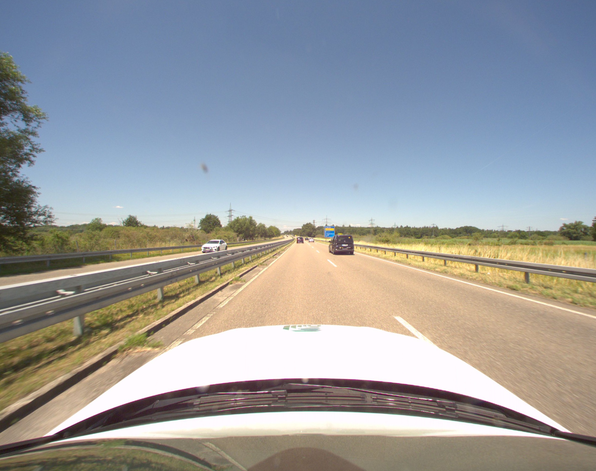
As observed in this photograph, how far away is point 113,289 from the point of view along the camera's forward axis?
387 centimetres

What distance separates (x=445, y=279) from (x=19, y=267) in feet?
66.0

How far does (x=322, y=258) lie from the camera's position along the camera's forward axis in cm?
1674

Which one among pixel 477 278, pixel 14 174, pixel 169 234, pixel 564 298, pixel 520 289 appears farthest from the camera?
pixel 169 234

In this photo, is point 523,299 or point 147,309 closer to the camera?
point 147,309

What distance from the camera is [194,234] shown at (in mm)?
54228

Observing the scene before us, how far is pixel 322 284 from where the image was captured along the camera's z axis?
24.8ft

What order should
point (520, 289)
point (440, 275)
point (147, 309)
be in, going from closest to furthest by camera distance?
point (147, 309)
point (520, 289)
point (440, 275)

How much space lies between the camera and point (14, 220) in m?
13.4

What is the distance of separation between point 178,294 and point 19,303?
3.06m

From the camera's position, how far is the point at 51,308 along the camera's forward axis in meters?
2.90

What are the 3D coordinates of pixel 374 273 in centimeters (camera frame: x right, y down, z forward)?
(313, 155, 958)

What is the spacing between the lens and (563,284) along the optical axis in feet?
22.7

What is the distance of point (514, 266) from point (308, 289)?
6.53 metres

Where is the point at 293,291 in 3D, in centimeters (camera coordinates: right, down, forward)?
(-12, 154, 651)

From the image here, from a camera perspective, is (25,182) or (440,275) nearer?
(440,275)

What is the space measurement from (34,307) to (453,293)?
8.00 meters

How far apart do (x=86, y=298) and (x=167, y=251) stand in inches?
967

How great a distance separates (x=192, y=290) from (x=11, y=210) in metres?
15.4

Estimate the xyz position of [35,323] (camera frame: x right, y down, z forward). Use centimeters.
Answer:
(-306, 101, 273)

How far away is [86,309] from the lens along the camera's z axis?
3.39m

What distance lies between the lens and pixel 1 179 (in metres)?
12.0

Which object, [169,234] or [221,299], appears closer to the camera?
[221,299]
